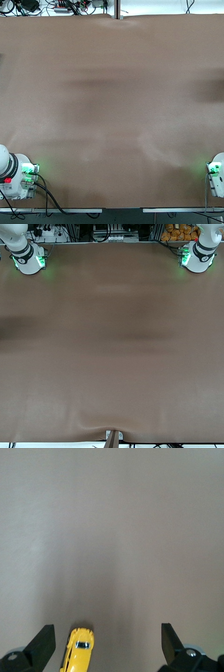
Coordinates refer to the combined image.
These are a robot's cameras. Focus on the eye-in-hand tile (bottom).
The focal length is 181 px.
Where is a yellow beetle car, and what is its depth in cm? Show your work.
Pixel: (78, 652)
Opposite edges: (66, 648), (90, 654)
Span in pixels = √((90 − 66)² + (654 − 648)²) = 25 px
Actual span ≈ 4.5 cm
Depth = focal length × actual span / span in pixels = 181 × 4.5 / 25 = 32.6 cm
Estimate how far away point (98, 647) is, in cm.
36.0
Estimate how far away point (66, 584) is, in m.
0.34
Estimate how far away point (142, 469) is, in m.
0.40
